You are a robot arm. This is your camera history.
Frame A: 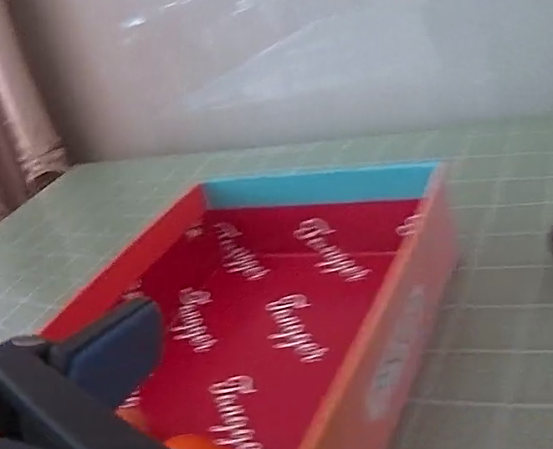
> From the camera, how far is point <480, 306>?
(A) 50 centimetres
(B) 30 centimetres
B
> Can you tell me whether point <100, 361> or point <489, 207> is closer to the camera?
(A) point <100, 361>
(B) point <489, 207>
A
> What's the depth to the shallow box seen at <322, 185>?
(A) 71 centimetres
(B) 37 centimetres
B
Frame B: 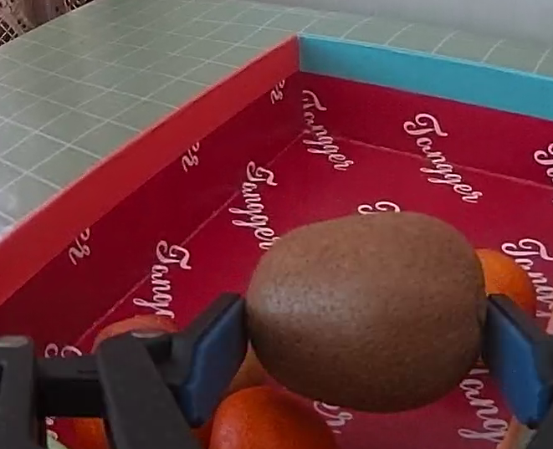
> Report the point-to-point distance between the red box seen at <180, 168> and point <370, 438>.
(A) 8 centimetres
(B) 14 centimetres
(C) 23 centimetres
B
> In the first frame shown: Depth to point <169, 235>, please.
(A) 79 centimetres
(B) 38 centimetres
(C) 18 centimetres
B
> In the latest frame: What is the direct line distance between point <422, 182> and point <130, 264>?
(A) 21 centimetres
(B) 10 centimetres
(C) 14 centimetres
C
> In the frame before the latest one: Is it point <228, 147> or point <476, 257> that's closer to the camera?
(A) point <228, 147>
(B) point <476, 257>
B
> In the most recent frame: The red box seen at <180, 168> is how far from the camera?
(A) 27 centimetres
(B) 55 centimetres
A
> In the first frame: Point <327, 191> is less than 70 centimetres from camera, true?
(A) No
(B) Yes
B
